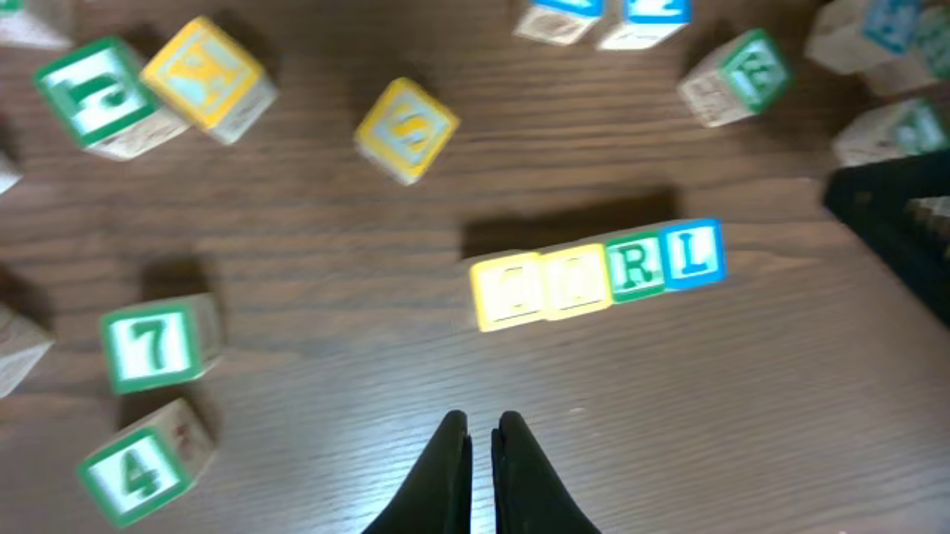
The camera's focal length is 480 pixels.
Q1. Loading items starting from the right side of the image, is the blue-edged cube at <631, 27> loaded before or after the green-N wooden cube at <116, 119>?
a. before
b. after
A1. a

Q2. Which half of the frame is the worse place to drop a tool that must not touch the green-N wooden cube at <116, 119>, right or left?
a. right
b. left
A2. b

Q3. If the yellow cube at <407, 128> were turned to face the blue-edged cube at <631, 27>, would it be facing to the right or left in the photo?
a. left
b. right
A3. b

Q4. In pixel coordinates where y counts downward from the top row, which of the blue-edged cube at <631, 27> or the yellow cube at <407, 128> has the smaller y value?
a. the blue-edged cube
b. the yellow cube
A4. a

